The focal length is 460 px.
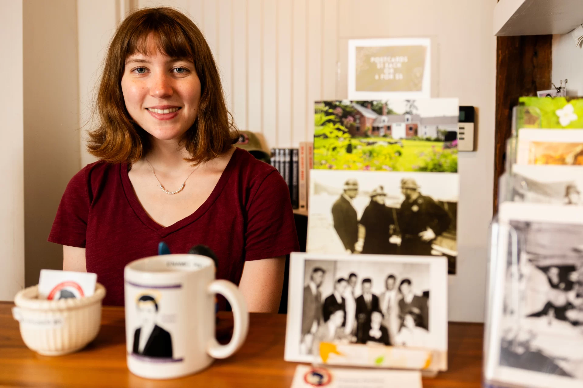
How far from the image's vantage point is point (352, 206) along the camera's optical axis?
0.59 m

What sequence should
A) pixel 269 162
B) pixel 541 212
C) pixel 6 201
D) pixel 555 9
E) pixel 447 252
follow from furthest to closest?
pixel 269 162
pixel 6 201
pixel 555 9
pixel 447 252
pixel 541 212

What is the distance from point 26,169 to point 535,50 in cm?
216

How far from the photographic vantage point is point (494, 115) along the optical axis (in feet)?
8.05

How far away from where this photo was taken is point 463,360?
562mm

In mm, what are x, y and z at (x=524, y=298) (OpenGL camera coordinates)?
(244, -110, -483)

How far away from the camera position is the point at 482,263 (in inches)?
91.7

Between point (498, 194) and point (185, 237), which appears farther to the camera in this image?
point (185, 237)

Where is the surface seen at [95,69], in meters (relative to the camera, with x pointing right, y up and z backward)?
(-1.01, 0.65, -2.39)

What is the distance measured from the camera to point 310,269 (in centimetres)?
58

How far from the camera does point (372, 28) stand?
2.53 m

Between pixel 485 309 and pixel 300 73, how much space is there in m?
2.30

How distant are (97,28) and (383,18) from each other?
1517mm

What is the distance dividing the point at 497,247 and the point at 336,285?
190mm

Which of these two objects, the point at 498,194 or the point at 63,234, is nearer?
the point at 498,194

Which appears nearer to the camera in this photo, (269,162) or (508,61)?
(508,61)

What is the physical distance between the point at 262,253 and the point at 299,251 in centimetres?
25

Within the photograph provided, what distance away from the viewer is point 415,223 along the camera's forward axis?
58 centimetres

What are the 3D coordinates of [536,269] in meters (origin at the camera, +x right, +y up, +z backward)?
(0.26, -0.08, -0.49)

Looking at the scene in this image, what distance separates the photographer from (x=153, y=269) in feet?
1.88

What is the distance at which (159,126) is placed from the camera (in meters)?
1.13

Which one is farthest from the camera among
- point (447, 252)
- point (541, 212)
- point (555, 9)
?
point (555, 9)

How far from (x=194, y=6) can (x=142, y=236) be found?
1963mm
